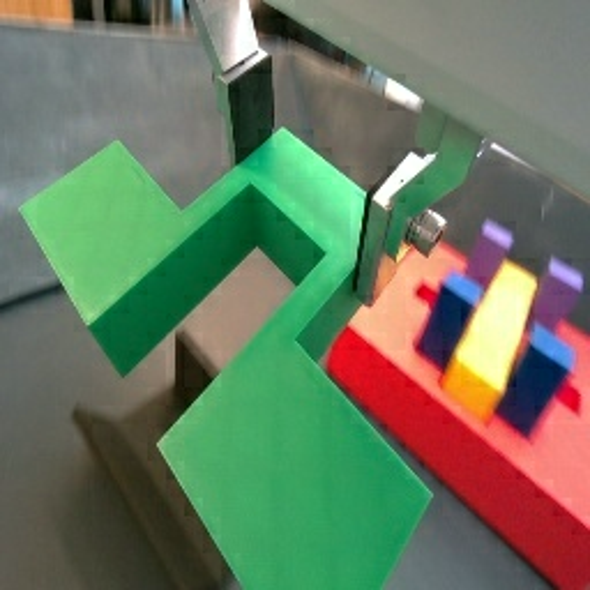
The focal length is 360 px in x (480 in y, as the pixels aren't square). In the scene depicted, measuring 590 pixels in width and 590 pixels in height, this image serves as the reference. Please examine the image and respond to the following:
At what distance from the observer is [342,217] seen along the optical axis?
143 mm

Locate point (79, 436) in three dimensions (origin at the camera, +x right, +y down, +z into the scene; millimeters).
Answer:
(-153, 78, 261)

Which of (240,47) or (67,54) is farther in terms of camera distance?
(67,54)

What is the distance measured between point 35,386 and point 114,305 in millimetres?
209

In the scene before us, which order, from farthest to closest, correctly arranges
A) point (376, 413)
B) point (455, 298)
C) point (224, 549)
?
1. point (376, 413)
2. point (455, 298)
3. point (224, 549)

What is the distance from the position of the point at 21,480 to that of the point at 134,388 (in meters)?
0.09

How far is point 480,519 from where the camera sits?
29.0cm

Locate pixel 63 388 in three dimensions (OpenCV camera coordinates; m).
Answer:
(-0.179, 0.056, 0.284)

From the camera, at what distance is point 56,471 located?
24.2 cm

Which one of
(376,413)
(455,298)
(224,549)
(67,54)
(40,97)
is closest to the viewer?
(224,549)

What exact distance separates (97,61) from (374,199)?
428 mm

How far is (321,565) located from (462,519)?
249 mm

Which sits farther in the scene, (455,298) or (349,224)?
(455,298)

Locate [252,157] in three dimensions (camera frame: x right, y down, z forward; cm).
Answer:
(-1.6, -4.5, 15.8)

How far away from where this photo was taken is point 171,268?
14.1cm

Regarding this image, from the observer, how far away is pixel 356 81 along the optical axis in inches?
23.30

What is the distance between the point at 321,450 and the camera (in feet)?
0.34

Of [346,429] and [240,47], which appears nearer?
[346,429]

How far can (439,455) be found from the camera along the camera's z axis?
0.30 meters

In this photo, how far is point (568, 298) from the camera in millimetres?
354

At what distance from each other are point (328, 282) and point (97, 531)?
0.20m

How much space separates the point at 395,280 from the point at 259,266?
6.53 inches

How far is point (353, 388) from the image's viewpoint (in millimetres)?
341
